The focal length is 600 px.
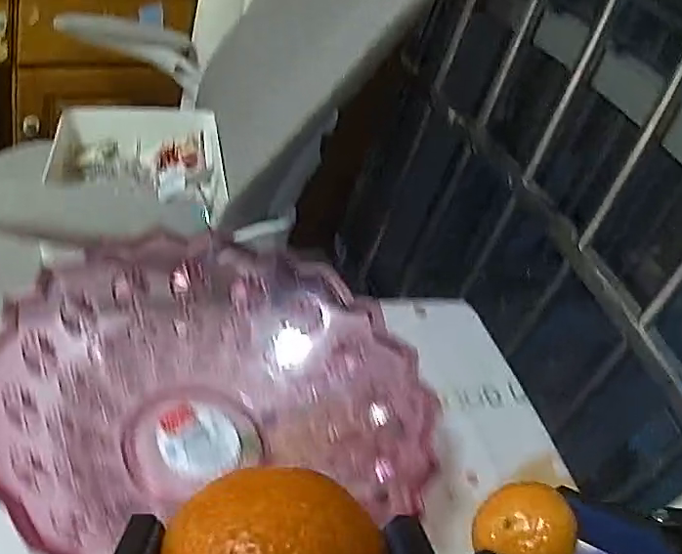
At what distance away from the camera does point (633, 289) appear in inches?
21.96

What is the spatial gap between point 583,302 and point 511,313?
0.119 metres

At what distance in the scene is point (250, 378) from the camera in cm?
41.7

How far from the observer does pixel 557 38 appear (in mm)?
635

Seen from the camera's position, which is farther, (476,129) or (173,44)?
(173,44)

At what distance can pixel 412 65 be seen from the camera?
2.930 feet

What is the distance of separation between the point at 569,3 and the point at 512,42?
10.3 cm

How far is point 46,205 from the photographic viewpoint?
0.474m

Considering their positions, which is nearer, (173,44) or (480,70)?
(480,70)

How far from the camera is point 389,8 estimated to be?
49.7 cm

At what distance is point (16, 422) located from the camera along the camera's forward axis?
0.947 feet

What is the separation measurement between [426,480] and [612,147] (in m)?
0.432

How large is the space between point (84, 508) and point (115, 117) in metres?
0.754

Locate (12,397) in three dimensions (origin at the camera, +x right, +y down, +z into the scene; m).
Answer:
(-0.183, 0.063, 0.297)

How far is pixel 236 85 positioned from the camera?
78.7 centimetres

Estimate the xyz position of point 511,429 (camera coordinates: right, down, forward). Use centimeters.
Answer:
(14.1, 11.9, 46.7)

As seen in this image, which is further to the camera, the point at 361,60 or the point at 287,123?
the point at 287,123

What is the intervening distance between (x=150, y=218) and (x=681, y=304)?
49.0 cm

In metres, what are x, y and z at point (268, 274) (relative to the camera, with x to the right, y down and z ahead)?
(-0.052, -0.002, 0.432)

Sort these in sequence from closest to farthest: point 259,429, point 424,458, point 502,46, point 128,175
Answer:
point 424,458 → point 259,429 → point 502,46 → point 128,175

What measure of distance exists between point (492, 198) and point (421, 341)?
1.006 ft

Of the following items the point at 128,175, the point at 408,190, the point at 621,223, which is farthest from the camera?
the point at 408,190

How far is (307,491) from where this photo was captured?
0.103m
